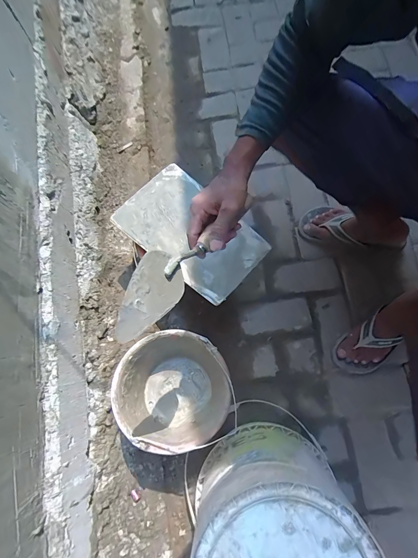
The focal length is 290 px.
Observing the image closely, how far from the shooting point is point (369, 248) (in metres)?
0.777

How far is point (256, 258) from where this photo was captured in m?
0.634

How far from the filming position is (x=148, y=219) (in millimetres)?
703

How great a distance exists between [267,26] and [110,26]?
1.888ft

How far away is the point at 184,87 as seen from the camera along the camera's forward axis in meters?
0.982

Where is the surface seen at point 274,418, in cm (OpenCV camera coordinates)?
(16.1, 34.2, 68.9)

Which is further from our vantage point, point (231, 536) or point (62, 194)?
point (62, 194)

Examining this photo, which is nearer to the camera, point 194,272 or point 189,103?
point 194,272

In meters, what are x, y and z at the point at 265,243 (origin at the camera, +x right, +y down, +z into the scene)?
(0.126, -0.076, 0.643)

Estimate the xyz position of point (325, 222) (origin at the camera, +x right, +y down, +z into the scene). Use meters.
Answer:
(0.324, -0.156, 0.809)

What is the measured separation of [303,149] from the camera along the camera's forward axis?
0.583 m

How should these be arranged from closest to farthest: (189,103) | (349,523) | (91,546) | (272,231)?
(349,523) < (91,546) < (272,231) < (189,103)

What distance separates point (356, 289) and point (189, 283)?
466 millimetres

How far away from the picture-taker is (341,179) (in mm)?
630

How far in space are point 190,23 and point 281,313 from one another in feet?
3.623

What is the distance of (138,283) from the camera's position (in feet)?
1.361

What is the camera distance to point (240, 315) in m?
0.794

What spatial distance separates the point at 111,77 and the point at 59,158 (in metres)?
0.493

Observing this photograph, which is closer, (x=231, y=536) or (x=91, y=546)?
(x=231, y=536)

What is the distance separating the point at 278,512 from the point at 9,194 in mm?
707

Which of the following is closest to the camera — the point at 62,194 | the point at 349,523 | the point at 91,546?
the point at 349,523

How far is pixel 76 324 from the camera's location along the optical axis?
704mm

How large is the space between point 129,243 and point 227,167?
50.0 cm
